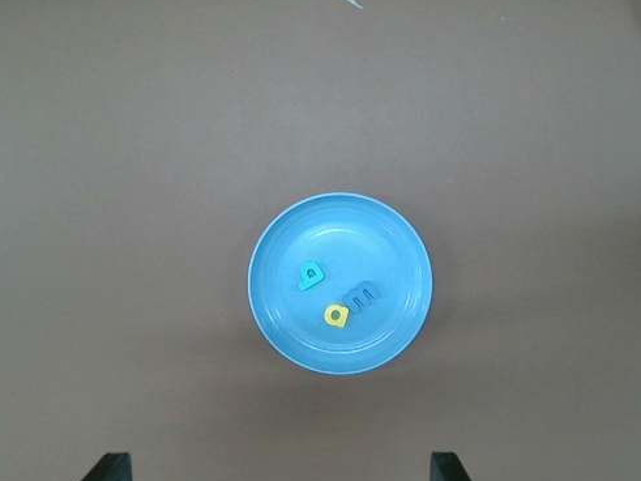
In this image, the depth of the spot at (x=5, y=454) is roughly 0.590 metres.
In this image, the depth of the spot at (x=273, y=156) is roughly 0.560 metres.
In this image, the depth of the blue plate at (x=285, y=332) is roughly 0.559 metres.
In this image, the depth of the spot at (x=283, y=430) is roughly 0.579 metres.
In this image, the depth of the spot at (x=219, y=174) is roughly 0.563 metres.
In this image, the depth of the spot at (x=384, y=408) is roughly 0.574 metres.
